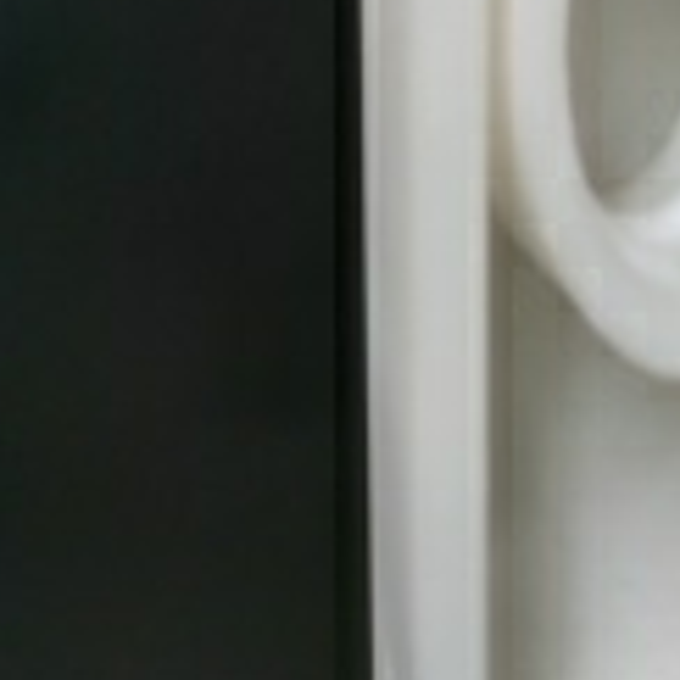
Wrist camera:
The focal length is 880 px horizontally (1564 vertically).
Operator: Distance from the spot at pixel 47,654 to the spot at pixel 19,409 in inches?
Robot: ~0.7 inches
Operator: How far is the spot at pixel 36,292 from the spot at pixel 58,437 in inches?
Robot: ~0.4 inches
Operator: depth of the spot at pixel 298,170
(Unit: inches)
Robot: ~4.3 inches
Operator: The spot at pixel 147,320 to the spot at pixel 8,119, how far in inches?
Robot: ~0.8 inches
Operator: Estimate how far from the lens the spot at pixel 147,320 is. (Unit: inches)
Robot: ~4.4 inches
Operator: How far away from the viewer does the spot at pixel 19,409 sit in inches?
Robot: ~4.4 inches
